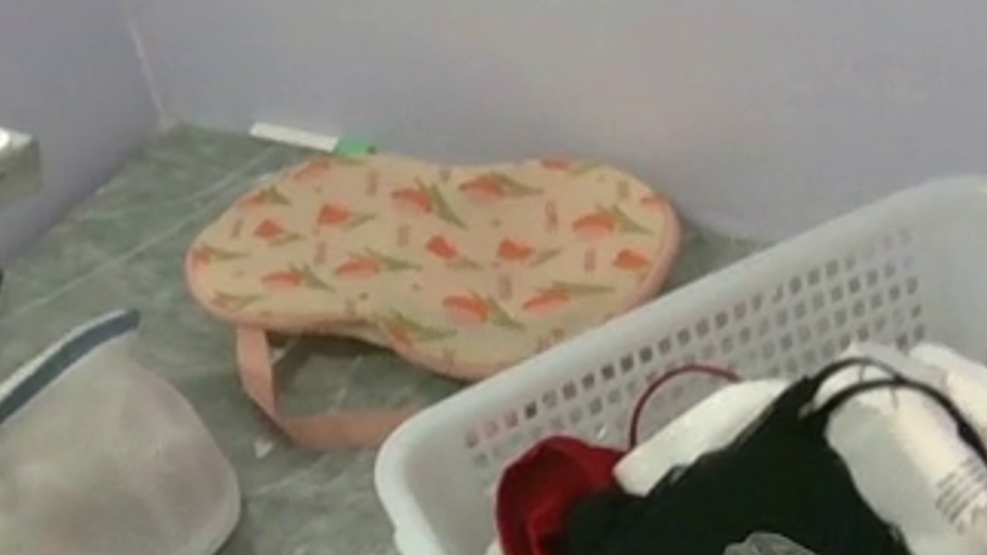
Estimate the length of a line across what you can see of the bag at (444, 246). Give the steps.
Actual span ≈ 25.6 cm
Opposite edges: (239, 355), (600, 164)
Span in pixels = √((600 − 239)² + (355 − 164)²) = 408 px
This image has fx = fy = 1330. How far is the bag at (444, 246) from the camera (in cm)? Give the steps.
Depth = focal length × actual span / span in pixels = 1330 × 25.6 / 408 = 83.5 cm
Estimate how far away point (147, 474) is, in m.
0.69
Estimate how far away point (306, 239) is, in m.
0.84
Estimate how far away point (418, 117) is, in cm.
94.4
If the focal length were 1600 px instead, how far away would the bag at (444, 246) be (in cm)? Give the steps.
Depth = focal length × actual span / span in pixels = 1600 × 25.6 / 408 = 100.4 cm
